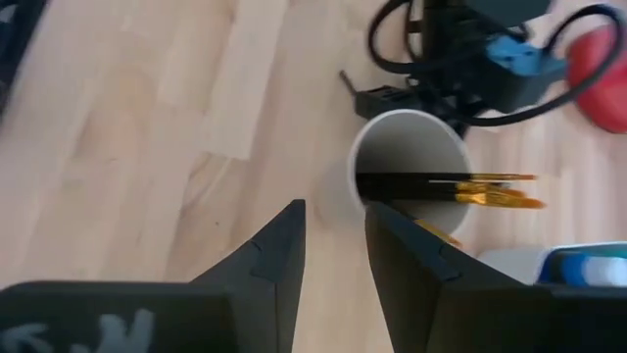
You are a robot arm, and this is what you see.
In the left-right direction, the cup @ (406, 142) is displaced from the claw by 2.2 in to the right.
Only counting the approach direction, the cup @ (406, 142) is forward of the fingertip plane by 4.9 in.
